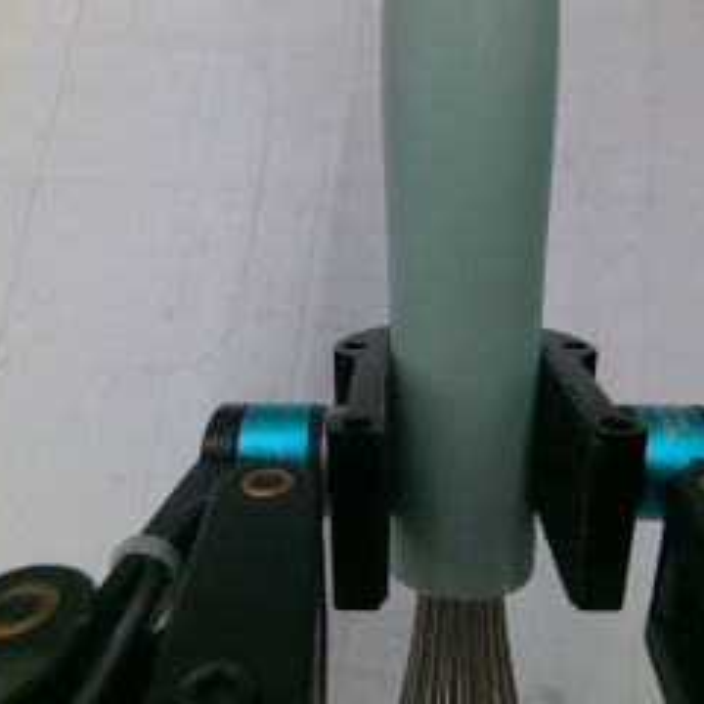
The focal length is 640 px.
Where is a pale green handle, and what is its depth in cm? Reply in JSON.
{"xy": [470, 51], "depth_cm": 7.8}
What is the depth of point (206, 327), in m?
0.25
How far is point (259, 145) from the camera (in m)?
0.26
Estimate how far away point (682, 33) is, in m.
0.25
